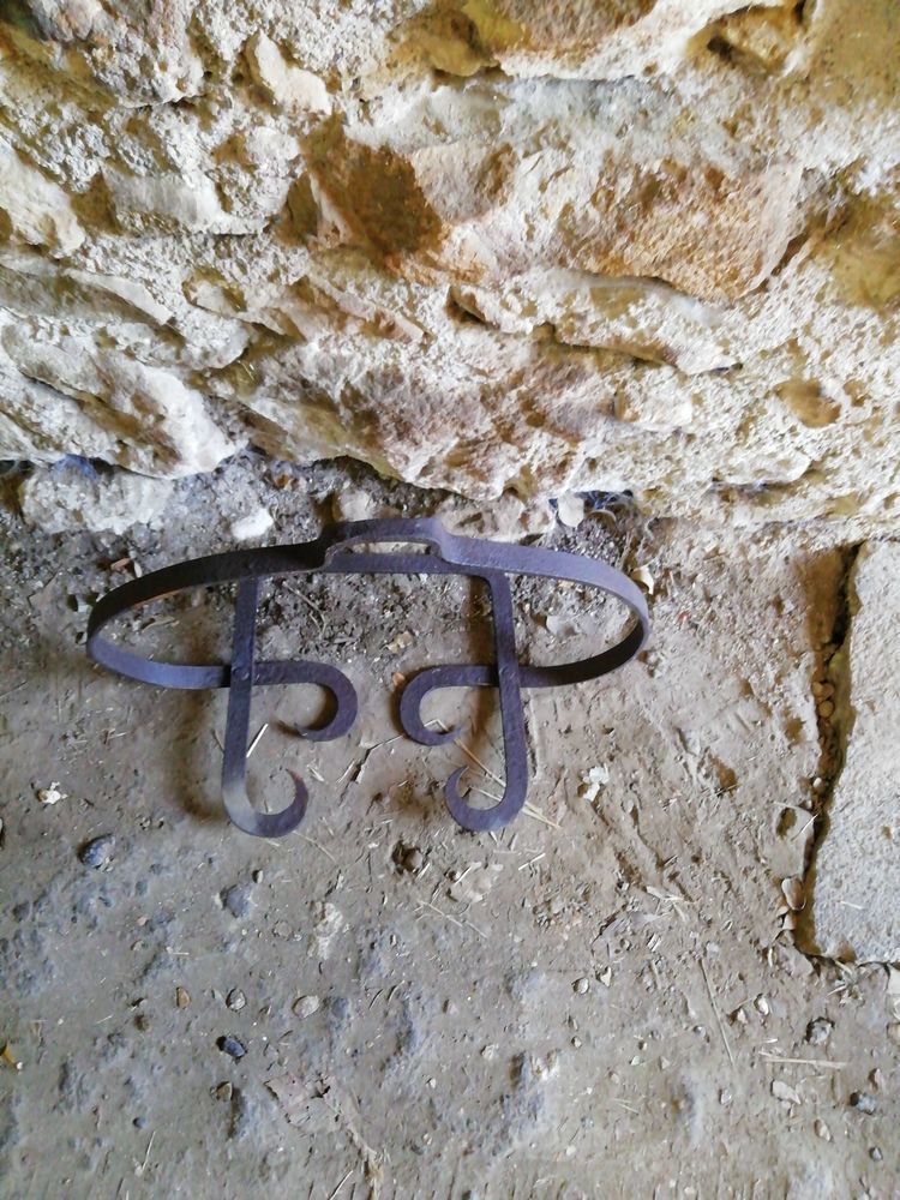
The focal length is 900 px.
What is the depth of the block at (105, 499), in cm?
104.3
